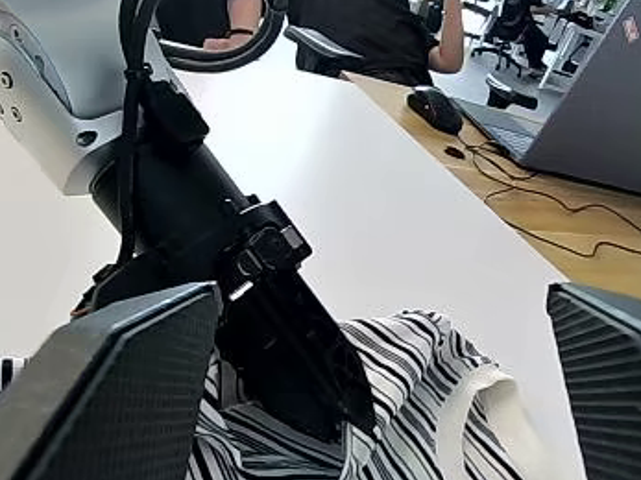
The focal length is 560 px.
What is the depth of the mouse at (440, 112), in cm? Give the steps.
Real size ≈ 9.3 cm
Edges: (413, 89), (461, 130)
Size in the image = √((461 − 413)² + (130 − 89)²) = 63 px
Distance = focal length × real size ÷ size in the image = 560 × 9.3 ÷ 63 = 82.7 cm
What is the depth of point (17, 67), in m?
0.195
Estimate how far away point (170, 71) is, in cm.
22.1
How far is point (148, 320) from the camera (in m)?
0.079
